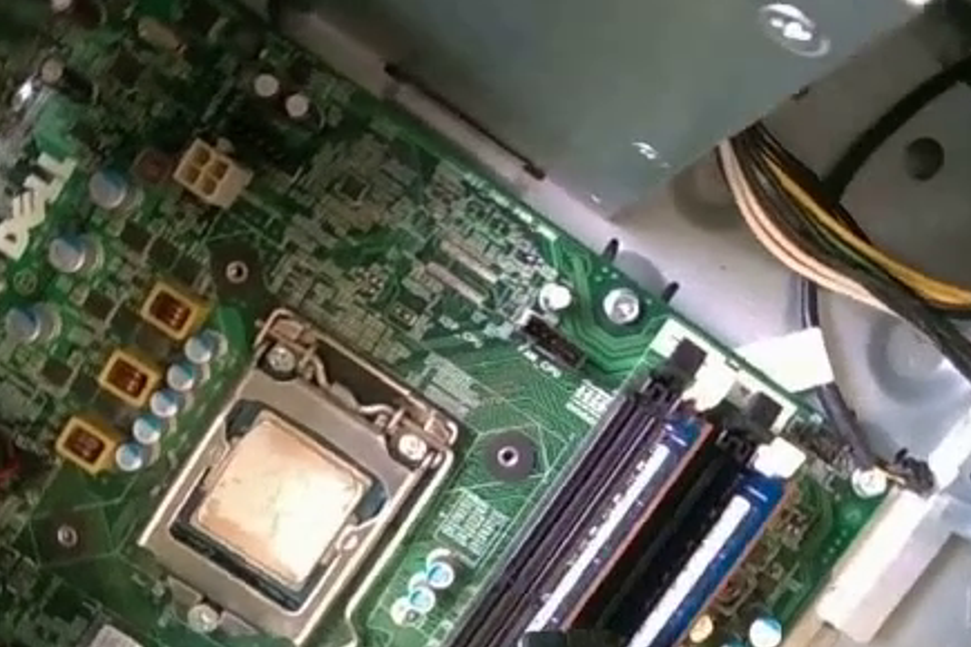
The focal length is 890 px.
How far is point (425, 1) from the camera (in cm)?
13.7
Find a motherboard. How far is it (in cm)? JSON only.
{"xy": [210, 420], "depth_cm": 20.1}
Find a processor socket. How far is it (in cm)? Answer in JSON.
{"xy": [300, 491], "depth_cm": 20.2}
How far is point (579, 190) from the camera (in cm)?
19.7
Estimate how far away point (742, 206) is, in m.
0.192
